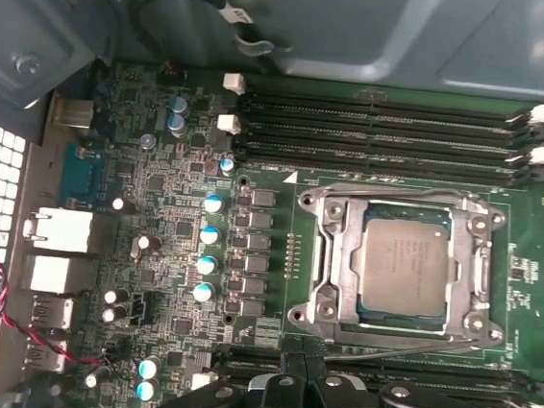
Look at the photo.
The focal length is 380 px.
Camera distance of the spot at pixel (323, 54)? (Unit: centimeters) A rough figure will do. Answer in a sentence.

It's 18 cm away.

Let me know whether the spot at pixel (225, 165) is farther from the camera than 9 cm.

yes

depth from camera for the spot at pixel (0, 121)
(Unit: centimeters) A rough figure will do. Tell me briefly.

Somewhere near 14 cm.

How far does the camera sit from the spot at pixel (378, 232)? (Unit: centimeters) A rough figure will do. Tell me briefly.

Close to 18 cm.

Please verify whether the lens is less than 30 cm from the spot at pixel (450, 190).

yes

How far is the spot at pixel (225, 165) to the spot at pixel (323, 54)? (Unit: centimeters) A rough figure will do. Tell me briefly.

Close to 7 cm.

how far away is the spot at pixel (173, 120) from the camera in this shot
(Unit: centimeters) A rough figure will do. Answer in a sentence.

It's roughly 19 cm from the lens.

